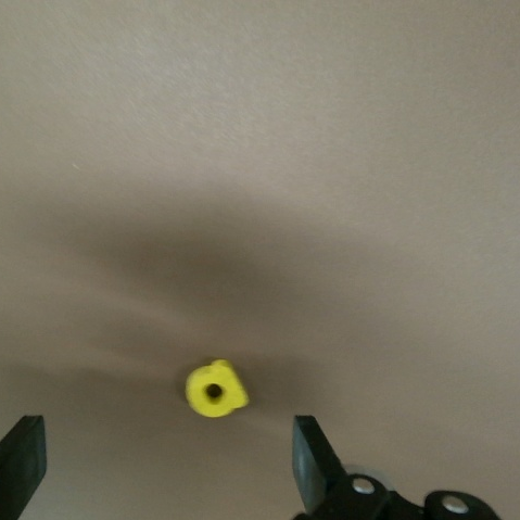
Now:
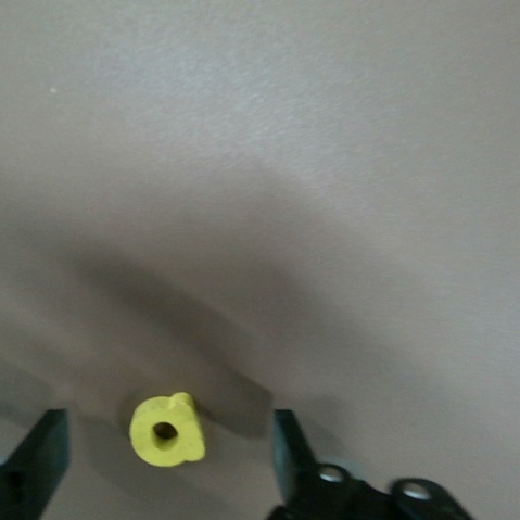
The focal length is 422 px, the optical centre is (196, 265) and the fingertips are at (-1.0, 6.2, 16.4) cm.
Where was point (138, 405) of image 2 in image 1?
[189, 373]
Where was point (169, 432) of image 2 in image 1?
[218, 389]
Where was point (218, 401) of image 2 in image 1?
[254, 363]
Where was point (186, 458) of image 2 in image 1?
[234, 406]
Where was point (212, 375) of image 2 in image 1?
[244, 346]
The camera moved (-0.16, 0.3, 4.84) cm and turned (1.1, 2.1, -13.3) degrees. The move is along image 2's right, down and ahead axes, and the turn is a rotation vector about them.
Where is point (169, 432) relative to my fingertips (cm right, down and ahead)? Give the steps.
In image 1: (218, 389)
Lens distortion: small
Without the rotation = (218, 389) rotated by (-1.1, -2.1, 13.3) degrees = (173, 398)
Disparity in y = 398 - 432 = -34 px
Pixels from centre = 398 - 265 = 133 px
Depth = (focal length · move down - pixels from centre · move ahead) / disparity = (422 · 0.3 - 133 · 4.84) / (-34) = (126.6 - 643.72) / (-34) = -517.12 / (-34) = 15.2 cm
Right of the camera = (x - centre x) · depth / focal length = (169 - 196) · 15.2 / 422 = -1.0 cm
Down from the camera = (y - centre y) · depth / focal length = (432 - 265) · 15.2 / 422 = 6.0 cm
From the fingertips = (right, down, depth) - fingertips = (-1.0, 6.0, 15.2) - (-1.0, 6.2, 16.4) = (0.0, -0.2, -1.2) cm
Between the fingers? yes
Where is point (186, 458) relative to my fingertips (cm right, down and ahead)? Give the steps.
In image 1: (234, 406)
Lens distortion: small
Without the rotation = (234, 406) rotated by (-1.1, -2.1, 13.3) degrees = (184, 418)
Disparity in y = 418 - 458 = -40 px
Pixels from centre = 418 - 265 = 153 px
Depth = (focal length · move down - pixels from centre · move ahead) / disparity = (422 · 0.3 - 153 · 4.84) / (-40) = (126.6 - 740.52) / (-40) = -613.92 / (-40) = 15.3 cm
Right of the camera = (x - centre x) · depth / focal length = (186 - 196) · 15.3 / 422 = -0.4 cm
Down from the camera = (y - centre y) · depth / focal length = (458 - 265) · 15.3 / 422 = 7.0 cm
From the fingertips = (right, down, depth) - fingertips = (-0.4, 7.0, 15.3) - (-1.0, 6.2, 16.4) = (0.6, 0.8, -1.1) cm
Between the fingers? yes
